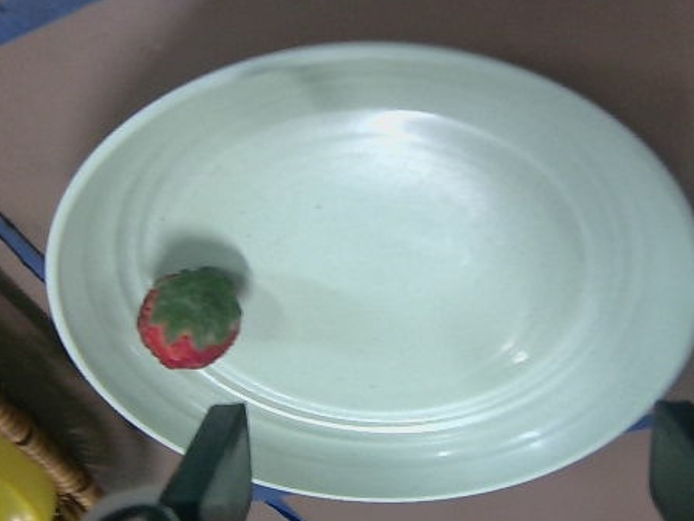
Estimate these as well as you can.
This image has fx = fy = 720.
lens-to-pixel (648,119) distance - 191mm
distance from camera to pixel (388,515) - 357mm
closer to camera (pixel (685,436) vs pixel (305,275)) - pixel (685,436)
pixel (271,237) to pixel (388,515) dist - 192mm
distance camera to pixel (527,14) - 174mm
